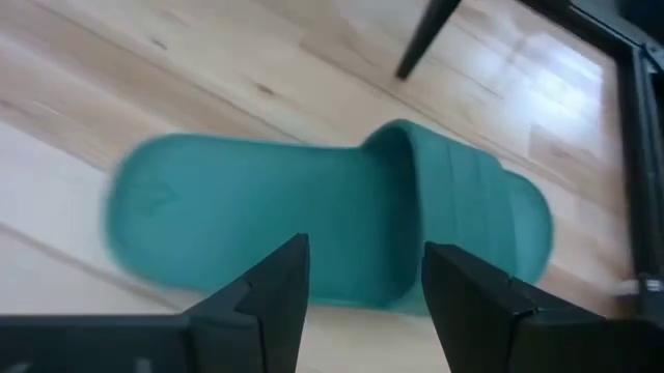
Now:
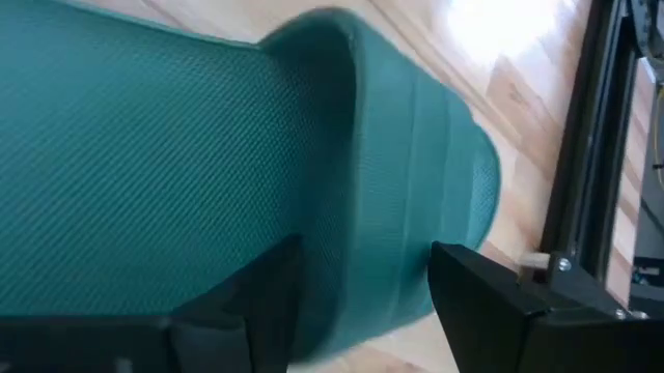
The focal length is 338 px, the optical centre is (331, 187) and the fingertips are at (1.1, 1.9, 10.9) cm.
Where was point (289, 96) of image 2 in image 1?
[378, 174]
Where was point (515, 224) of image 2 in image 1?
[596, 260]
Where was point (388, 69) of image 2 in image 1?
[431, 144]
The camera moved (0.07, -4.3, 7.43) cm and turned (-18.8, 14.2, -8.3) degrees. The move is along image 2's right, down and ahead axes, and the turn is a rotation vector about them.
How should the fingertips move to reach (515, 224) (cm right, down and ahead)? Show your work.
Match in image 1: (596, 260)
Lens distortion: small
With the camera's turn undone = (596, 260) rotated by (18.8, -14.2, 8.3) degrees = (472, 171)
Shift in y = 171 − 224 = -53 px
Pixels from centre = 171 − 187 = -16 px
Depth = (focal length × move down − pixels from centre × move ahead) / shift = (338 × (-4.3) − (-16) × 7.43) / (-53) = (-1453.4 − (-118.88)) / (-53) = -1334.52 / (-53) = 25.2 cm
Right of the camera = (x − centre x) × depth / focal length = (515 − 331) × 25.2 / 338 = 13.7 cm
Down from the camera = (y − centre y) × depth / focal length = (224 − 187) × 25.2 / 338 = 2.8 cm
Offset = (right, down, depth) − fingertips = (13.7, 2.8, 25.2) − (1.1, 1.9, 10.9) = (12.6, 0.9, 14.3) cm
Is that point where the fingertips would close? no
